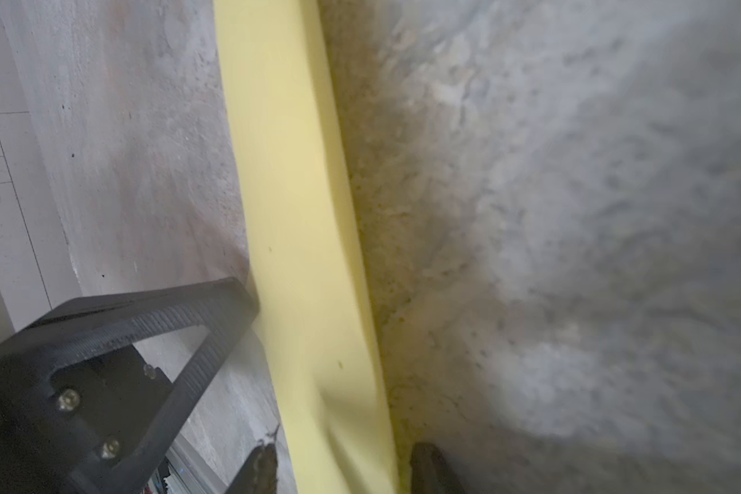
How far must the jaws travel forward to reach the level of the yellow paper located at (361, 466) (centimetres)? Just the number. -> 0.5
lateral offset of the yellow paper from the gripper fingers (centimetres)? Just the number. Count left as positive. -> -0.5
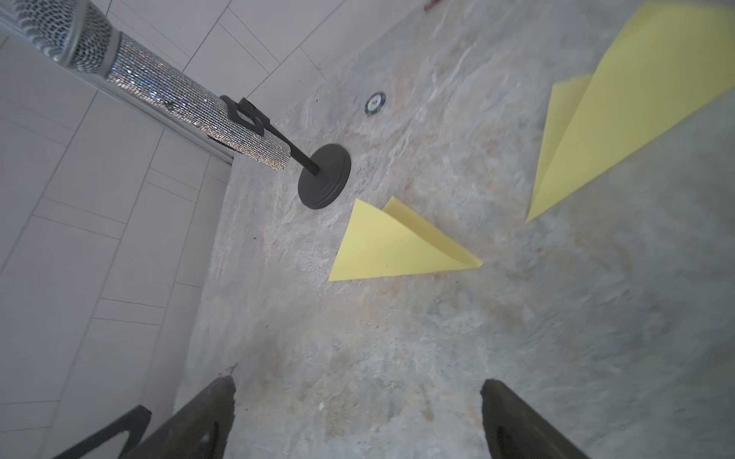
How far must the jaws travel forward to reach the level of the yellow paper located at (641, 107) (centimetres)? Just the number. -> 16.4
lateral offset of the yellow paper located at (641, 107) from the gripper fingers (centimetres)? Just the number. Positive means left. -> -22.2
